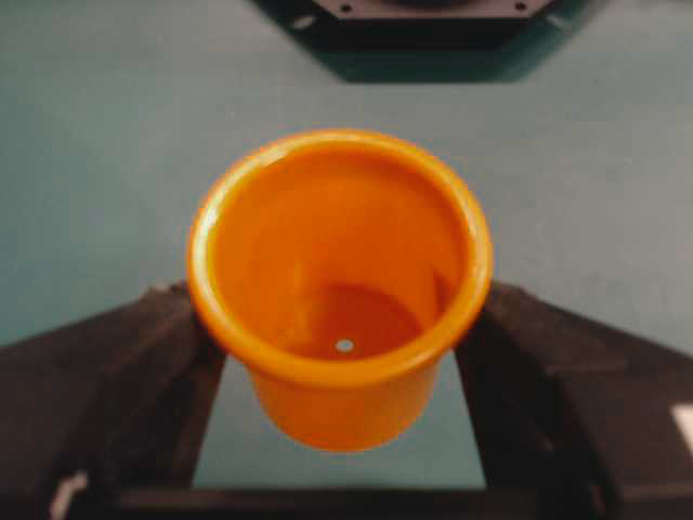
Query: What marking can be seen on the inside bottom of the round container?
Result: There is a small, pale round spot that looks like a hole.
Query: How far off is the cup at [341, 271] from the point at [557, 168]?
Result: 4.5 inches.
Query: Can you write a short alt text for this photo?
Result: A shiny orange cup-shaped container sits between dark gripper fingers above a blue-green surface.
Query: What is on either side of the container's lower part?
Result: Dark, blurry gripper fingers
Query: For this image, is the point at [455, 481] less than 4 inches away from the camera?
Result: No.
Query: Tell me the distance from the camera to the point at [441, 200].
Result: 4.9 inches.
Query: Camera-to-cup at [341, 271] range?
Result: 6.0 inches.
